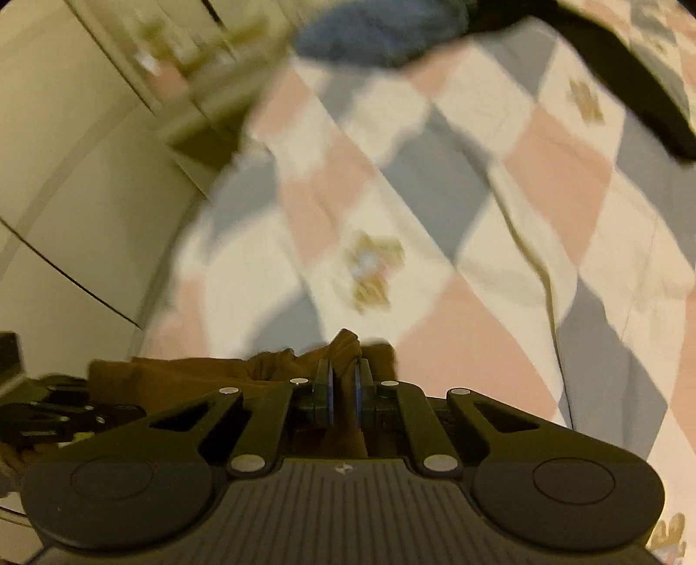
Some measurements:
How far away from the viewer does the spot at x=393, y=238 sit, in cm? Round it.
I'd estimate 27 cm.
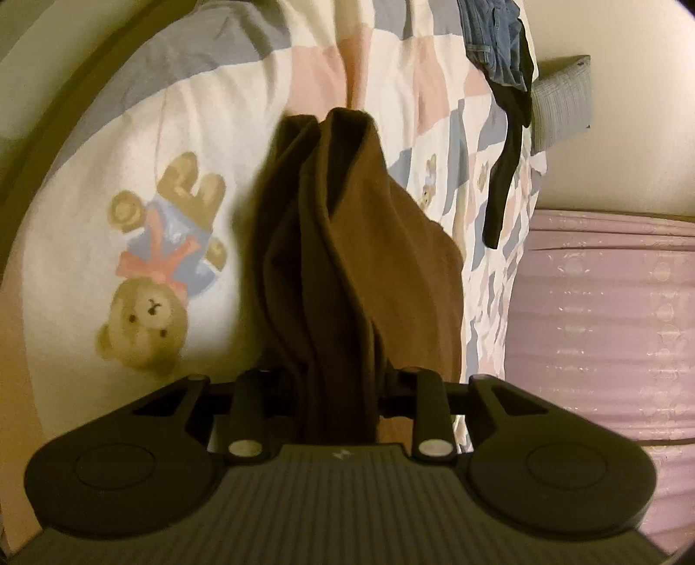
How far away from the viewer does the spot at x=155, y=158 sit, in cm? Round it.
I'd estimate 9 cm.
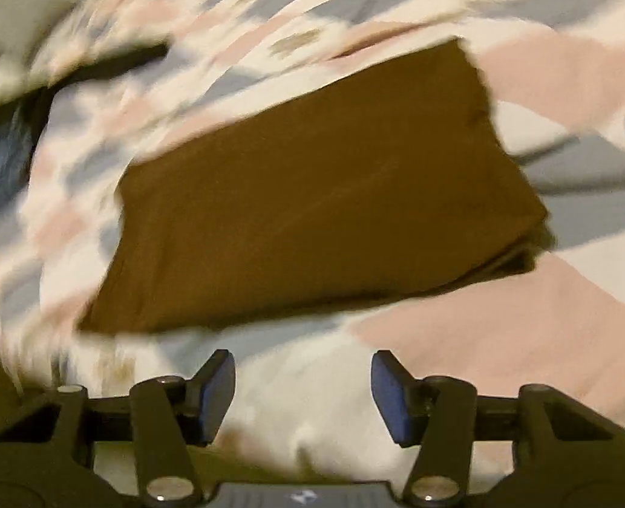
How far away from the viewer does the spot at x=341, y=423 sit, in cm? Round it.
I'd estimate 27 cm.
